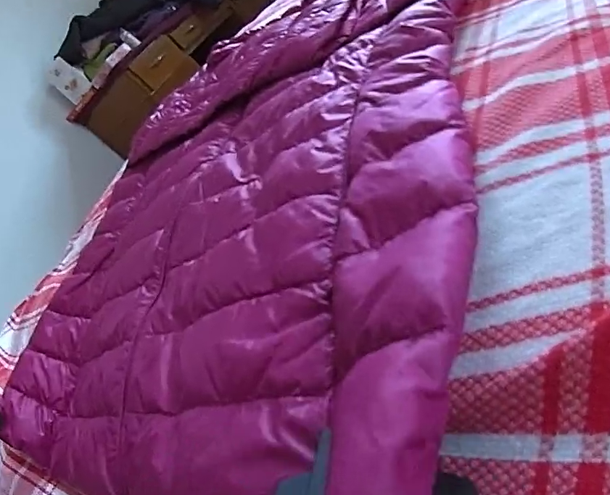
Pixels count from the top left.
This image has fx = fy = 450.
Give the depth of the spot at <138, 251> relative to the camera. In metres, please. No need to be exact. 0.34
distance from the spot at <569, 304> to the spot at <188, 68>? In metres, please. No need to be exact. 2.06
In this picture, how far from the camera is the spot at <568, 263>? In metres, please. No need to be exact. 0.12
Next, the distance between the spot at <568, 263> and the spot at <138, 251>. In metres, please. No need to be exact. 0.31
